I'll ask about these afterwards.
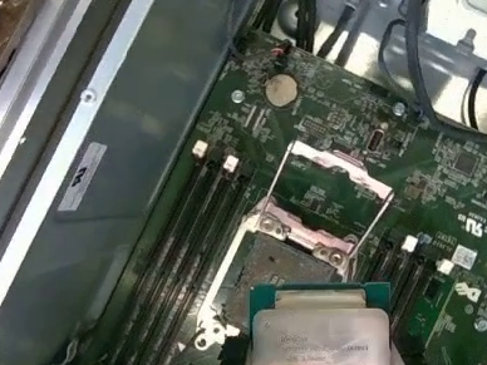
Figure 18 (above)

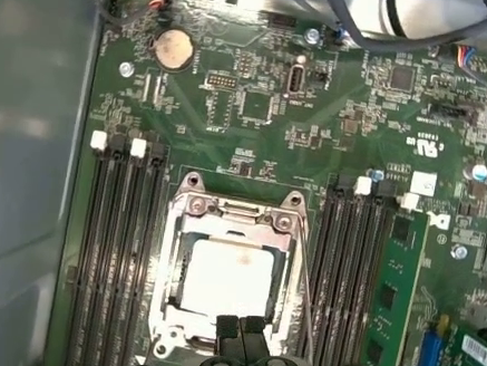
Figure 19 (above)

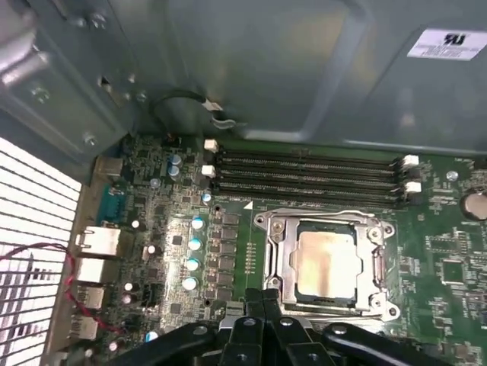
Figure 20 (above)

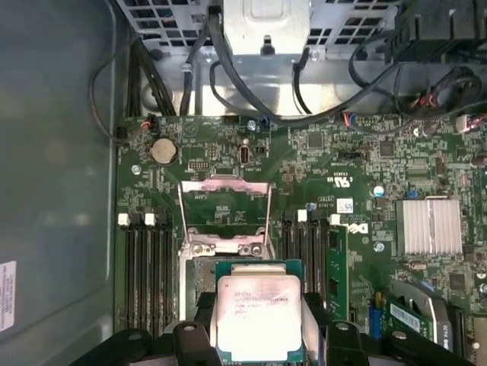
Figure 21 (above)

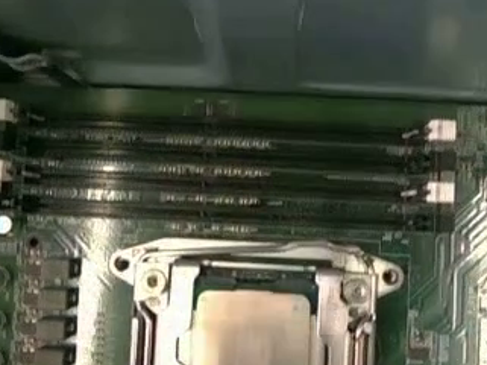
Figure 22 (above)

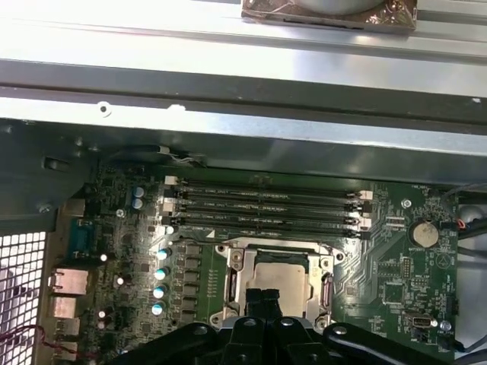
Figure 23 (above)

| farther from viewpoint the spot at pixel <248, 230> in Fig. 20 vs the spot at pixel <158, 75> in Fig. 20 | The spot at pixel <248, 230> in Fig. 20. |
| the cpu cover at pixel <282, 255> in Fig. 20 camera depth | 8 inches. |
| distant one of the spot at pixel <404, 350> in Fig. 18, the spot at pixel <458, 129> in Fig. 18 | The spot at pixel <458, 129> in Fig. 18. |
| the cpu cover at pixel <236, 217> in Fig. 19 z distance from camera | 9 inches. |
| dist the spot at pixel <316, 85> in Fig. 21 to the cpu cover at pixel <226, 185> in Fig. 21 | 5 inches. |
